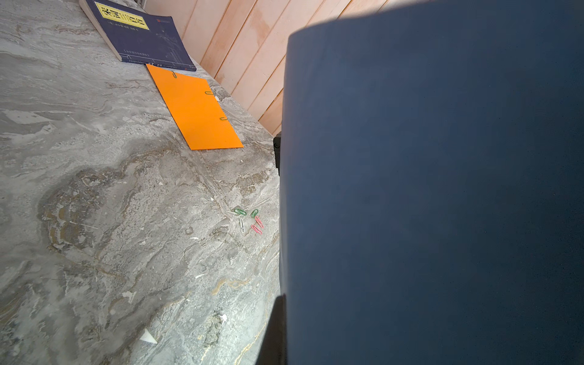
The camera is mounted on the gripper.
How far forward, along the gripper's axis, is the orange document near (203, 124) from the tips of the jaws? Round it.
40 centimeters
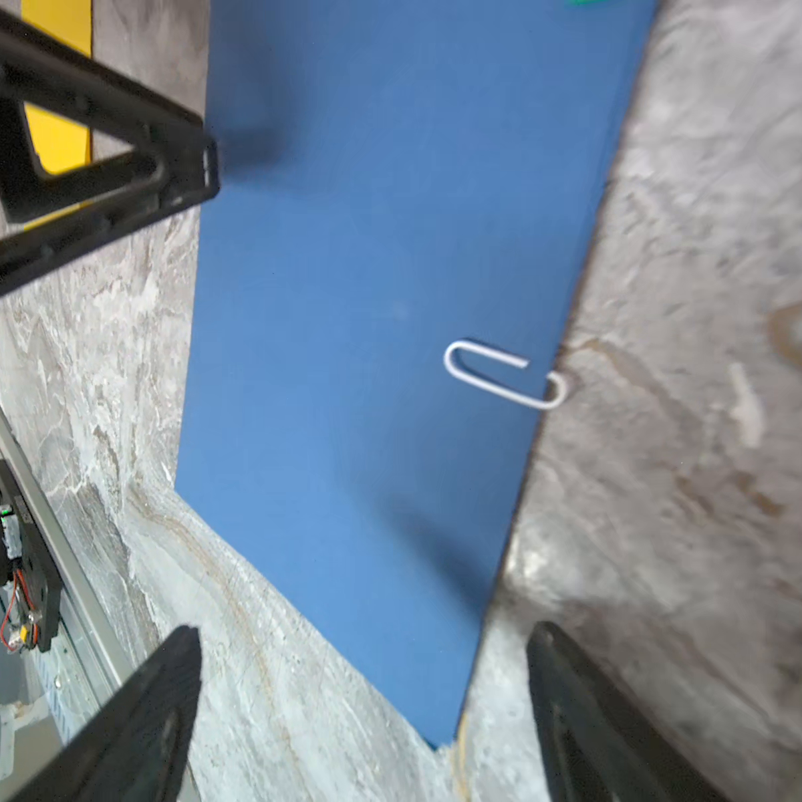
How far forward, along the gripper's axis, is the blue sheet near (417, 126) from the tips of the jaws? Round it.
7 centimeters
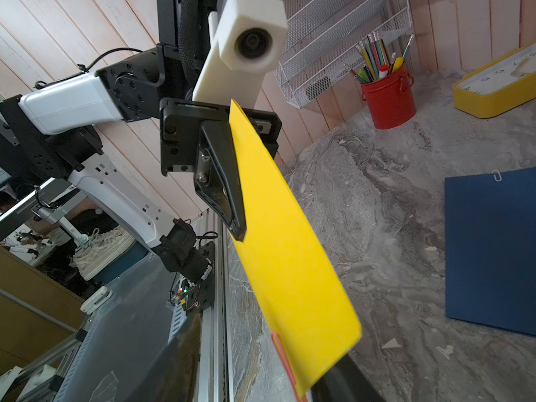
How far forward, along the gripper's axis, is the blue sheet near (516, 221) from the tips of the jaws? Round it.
17 centimeters
